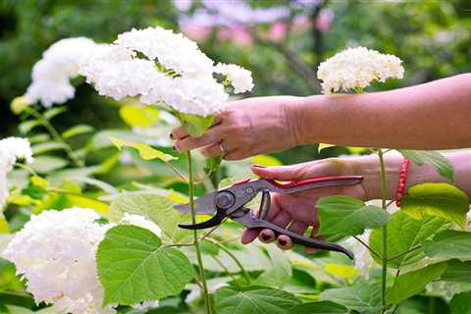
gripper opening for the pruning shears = 0.05m
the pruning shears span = 0.21m
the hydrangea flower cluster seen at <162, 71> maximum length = 0.17m
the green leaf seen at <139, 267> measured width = 0.10m
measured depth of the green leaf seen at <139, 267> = 1.22m
